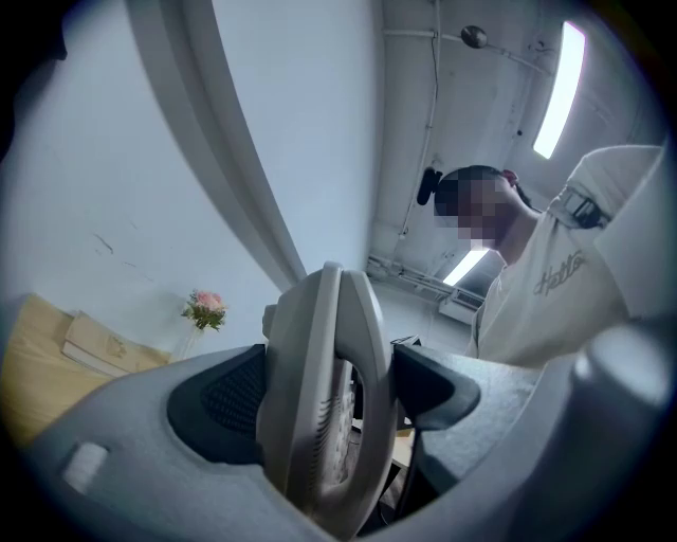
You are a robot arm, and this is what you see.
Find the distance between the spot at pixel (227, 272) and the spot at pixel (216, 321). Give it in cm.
26.3

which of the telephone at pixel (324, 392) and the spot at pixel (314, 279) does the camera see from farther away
spot at pixel (314, 279)

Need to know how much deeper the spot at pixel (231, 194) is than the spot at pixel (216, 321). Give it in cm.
7.5

